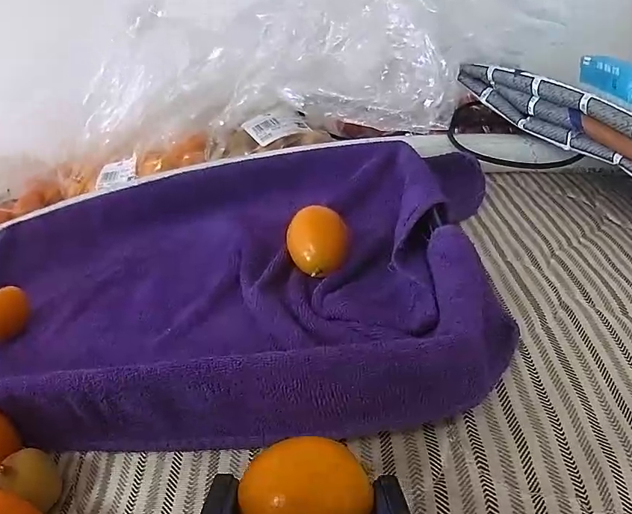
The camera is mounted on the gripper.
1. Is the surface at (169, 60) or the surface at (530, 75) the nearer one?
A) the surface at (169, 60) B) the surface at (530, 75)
B) the surface at (530, 75)
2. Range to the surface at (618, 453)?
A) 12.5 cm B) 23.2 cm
A) 12.5 cm
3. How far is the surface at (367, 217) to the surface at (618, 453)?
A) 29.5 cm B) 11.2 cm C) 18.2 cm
C) 18.2 cm
